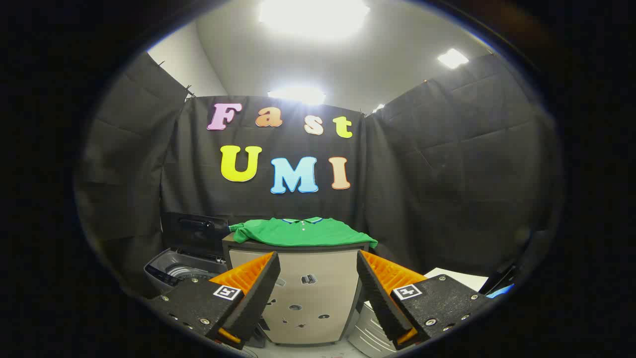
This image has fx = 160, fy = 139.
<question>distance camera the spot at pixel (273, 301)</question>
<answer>32.2 cm</answer>
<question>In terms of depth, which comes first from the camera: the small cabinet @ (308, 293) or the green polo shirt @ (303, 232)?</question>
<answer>the small cabinet</answer>
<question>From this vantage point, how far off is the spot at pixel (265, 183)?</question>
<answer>114.3 cm</answer>
